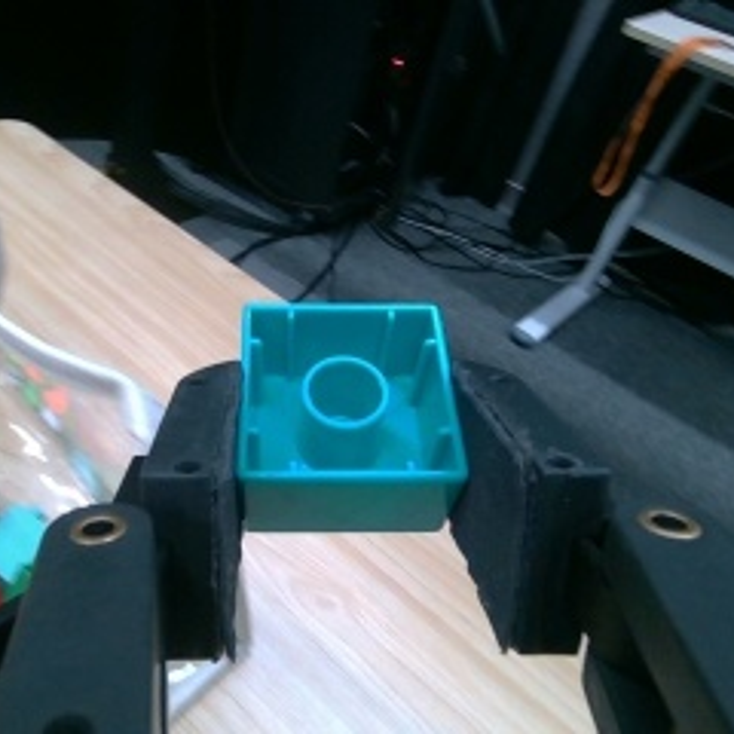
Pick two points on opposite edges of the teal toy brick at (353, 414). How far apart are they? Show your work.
True size ≈ 3.1 cm
Edges: (353, 304), (353, 530)
Size in the image = 530 - 304 = 226 px
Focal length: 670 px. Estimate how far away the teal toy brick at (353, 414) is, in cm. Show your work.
Distance from the camera = focal length * true size / size in the image = 670 * 3.1 / 226 = 9.2 cm
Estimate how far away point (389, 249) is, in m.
1.918
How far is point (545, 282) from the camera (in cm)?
195.6
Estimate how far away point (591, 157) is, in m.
1.865
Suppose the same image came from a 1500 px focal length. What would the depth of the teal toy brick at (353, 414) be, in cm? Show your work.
Distance from the camera = focal length * true size / size in the image = 1500 * 3.1 / 226 = 20.6 cm
